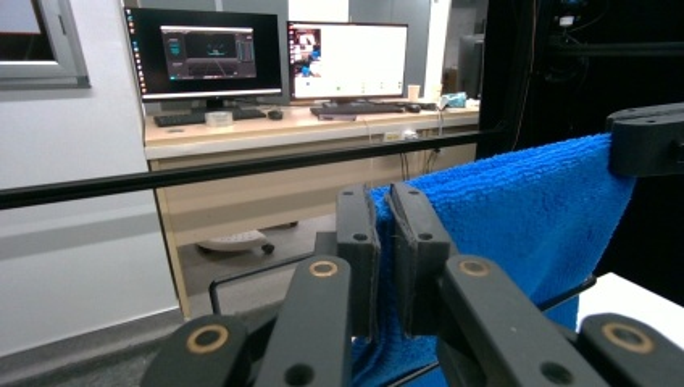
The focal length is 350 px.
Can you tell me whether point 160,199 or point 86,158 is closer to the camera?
point 86,158
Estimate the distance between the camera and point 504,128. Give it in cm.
144
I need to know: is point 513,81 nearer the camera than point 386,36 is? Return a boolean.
True
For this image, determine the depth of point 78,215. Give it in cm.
110
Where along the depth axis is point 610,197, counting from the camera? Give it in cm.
16
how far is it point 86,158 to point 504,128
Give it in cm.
150
